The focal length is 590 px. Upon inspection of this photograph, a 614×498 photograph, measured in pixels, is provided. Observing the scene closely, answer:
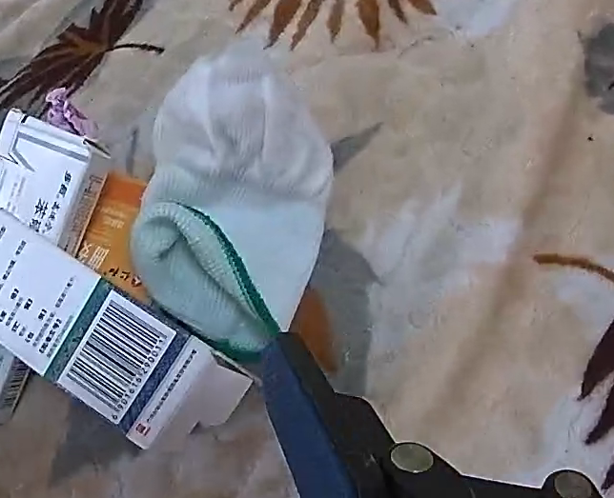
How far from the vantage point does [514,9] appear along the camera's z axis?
0.762ft

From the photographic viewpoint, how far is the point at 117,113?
0.266 m

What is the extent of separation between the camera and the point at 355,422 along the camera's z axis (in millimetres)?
96

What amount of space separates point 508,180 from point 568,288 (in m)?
0.042

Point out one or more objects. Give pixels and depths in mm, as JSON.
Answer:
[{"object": "white barcode box", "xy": [73, 318], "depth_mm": 145}]

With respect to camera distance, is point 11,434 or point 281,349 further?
point 11,434

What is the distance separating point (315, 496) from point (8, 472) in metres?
0.143

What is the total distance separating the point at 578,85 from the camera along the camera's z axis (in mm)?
208

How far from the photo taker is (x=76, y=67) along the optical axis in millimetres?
295

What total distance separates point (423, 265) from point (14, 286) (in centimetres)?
12.7

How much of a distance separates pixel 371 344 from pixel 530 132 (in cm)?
9.3

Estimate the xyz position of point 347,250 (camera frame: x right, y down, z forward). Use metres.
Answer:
(0.014, 0.001, 0.204)

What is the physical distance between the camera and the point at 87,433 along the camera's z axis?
18.4cm

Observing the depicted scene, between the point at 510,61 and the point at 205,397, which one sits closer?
the point at 205,397

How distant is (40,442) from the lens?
18.5 cm

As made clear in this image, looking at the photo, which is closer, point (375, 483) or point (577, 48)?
point (375, 483)

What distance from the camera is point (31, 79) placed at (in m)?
0.298

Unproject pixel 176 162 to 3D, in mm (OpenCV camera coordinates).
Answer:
(-42, -28, 185)
